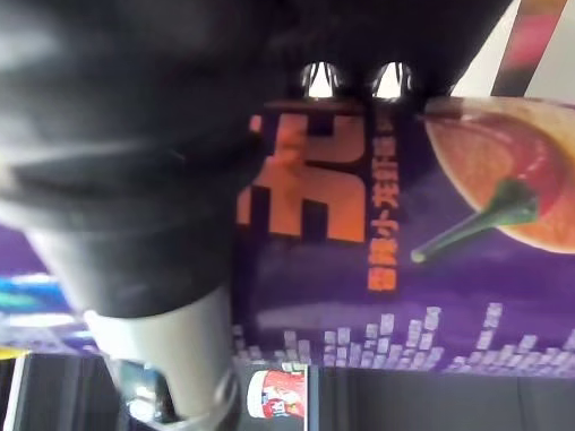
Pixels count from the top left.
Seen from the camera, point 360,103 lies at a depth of 86 mm.
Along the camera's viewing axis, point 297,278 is 74 mm out.
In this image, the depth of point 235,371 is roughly 82 mm.
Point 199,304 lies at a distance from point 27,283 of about 44 mm.
